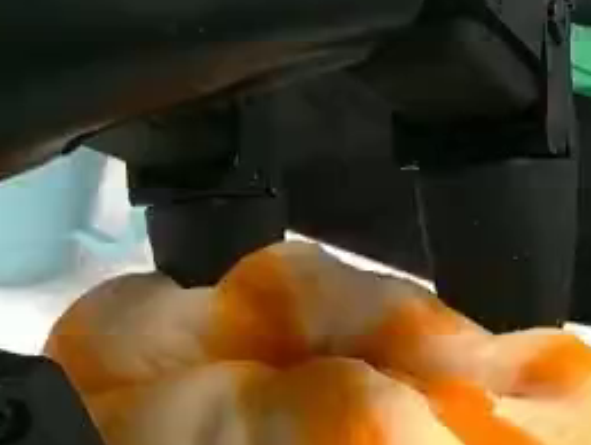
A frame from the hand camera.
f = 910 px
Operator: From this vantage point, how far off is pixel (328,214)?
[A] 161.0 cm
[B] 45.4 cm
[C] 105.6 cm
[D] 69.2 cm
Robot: [D]
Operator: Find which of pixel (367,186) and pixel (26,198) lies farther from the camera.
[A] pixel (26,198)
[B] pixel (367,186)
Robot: [B]
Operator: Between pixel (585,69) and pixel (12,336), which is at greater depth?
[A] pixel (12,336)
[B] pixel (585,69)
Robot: [B]
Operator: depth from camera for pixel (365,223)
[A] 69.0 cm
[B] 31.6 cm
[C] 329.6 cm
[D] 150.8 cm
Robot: [A]
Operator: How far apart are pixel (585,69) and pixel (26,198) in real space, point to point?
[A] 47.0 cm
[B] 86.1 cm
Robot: [A]
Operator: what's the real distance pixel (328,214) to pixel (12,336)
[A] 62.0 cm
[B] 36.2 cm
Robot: [B]
